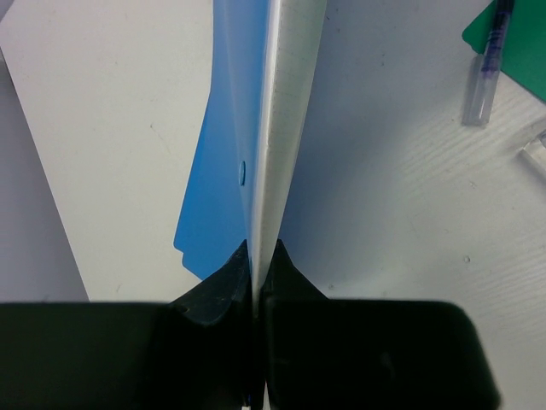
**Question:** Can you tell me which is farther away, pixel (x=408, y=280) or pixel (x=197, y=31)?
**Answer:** pixel (x=197, y=31)

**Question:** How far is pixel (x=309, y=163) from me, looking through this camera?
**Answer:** approx. 25.5 centimetres

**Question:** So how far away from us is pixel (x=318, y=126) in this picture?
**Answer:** approx. 25.1 centimetres

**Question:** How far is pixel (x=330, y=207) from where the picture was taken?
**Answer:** approx. 24.7 centimetres

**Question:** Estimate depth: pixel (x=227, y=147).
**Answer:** approx. 27.7 centimetres

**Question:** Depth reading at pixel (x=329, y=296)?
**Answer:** approx. 24.6 centimetres

